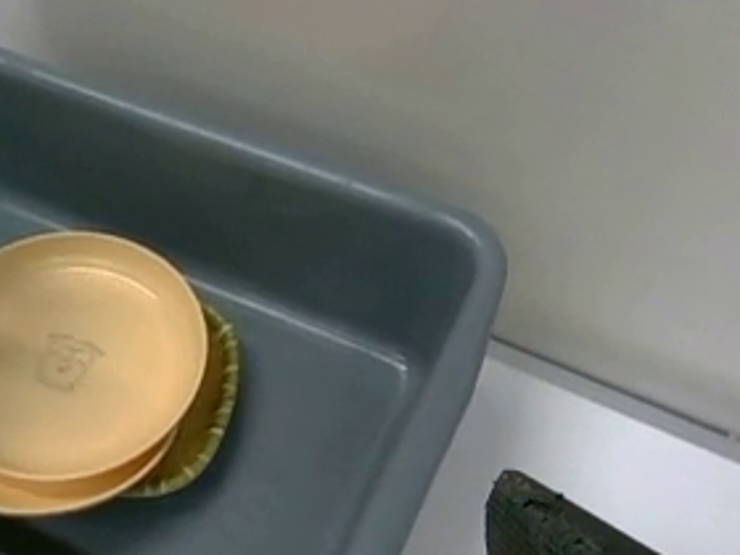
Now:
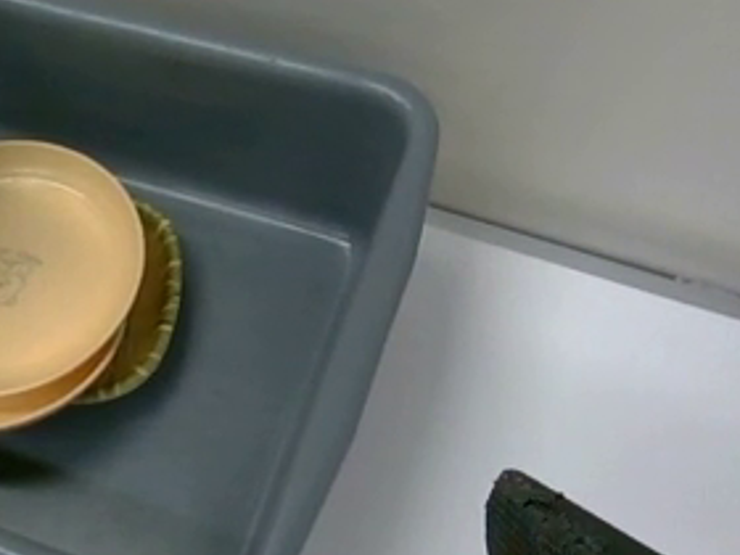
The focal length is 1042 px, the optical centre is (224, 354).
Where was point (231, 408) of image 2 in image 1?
[273, 518]
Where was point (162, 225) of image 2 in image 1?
[224, 330]
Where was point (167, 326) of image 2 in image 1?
[219, 429]
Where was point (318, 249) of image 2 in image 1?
[377, 370]
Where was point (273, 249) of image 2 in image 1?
[330, 364]
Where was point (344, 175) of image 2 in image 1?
[408, 301]
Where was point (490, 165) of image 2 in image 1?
[553, 305]
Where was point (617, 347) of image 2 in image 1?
[665, 500]
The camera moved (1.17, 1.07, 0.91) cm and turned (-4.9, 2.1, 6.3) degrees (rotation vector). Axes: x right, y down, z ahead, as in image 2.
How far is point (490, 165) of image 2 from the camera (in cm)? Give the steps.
Match in image 1: (553, 305)
Lens distortion: small
Corrected for the turn = (553, 305) rotated by (4.9, -2.1, -6.3) degrees = (502, 182)
Parallax in y = 182 - 165 = 17 px
Pixels from centre = 182 - 354 = -172 px
Depth = (focal length * move down - pixels from centre * move ahead) / parallax = (1042 * 1.07 - (-172) * 0.91) / 17 = (1114.94 - (-156.52)) / 17 = 1271.46 / 17 = 74.8 cm
